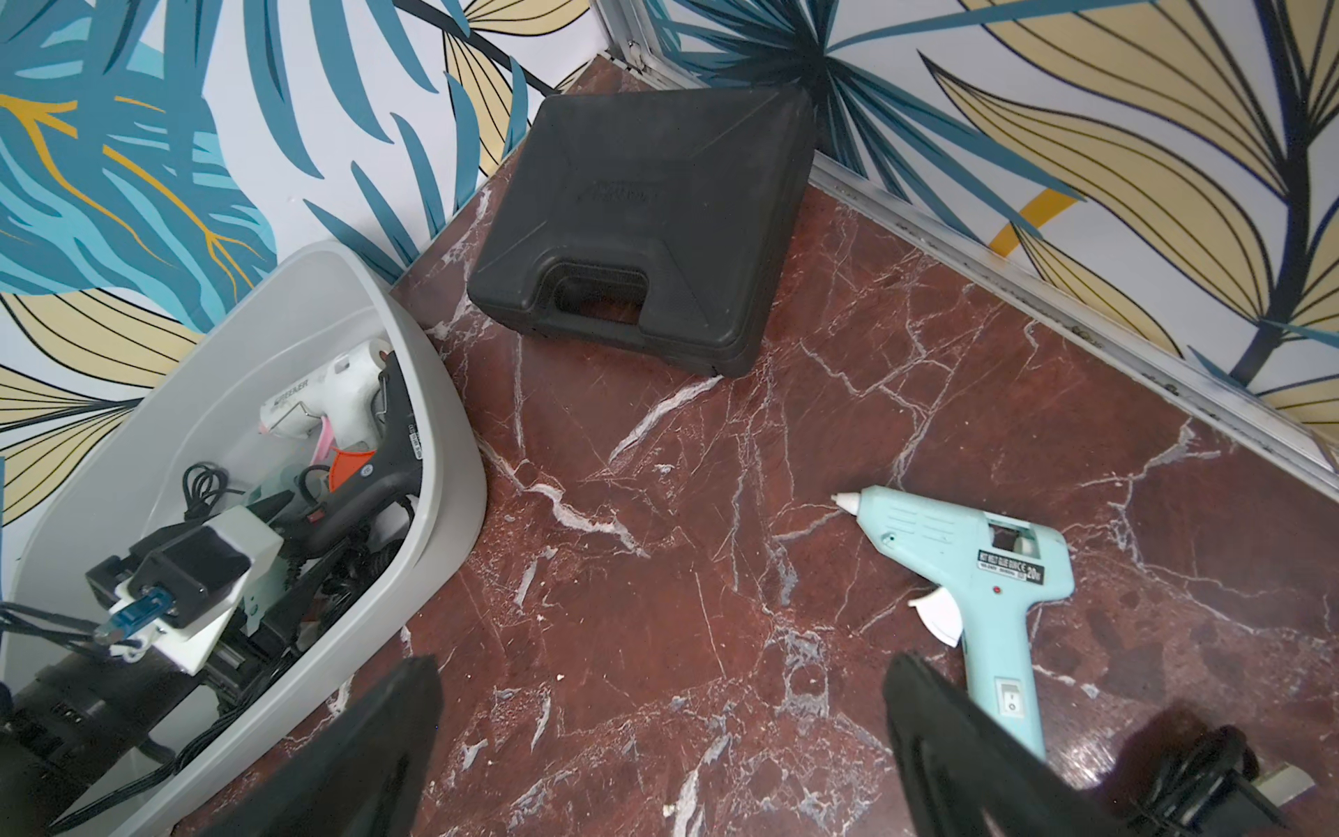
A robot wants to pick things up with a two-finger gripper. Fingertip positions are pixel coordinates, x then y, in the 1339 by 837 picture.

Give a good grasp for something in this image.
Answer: [[902, 614], [1045, 517]]

